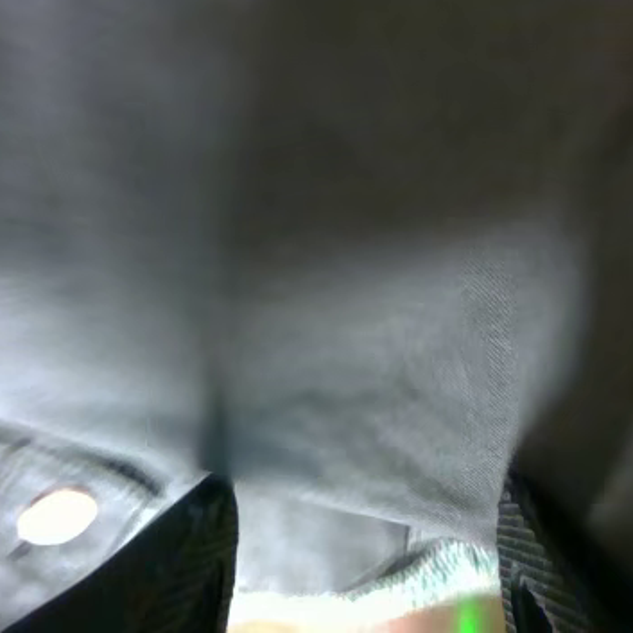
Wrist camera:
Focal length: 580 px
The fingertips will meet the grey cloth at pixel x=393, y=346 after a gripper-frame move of 0.4 centimetres right, 2.3 centimetres up and 1.7 centimetres forward.
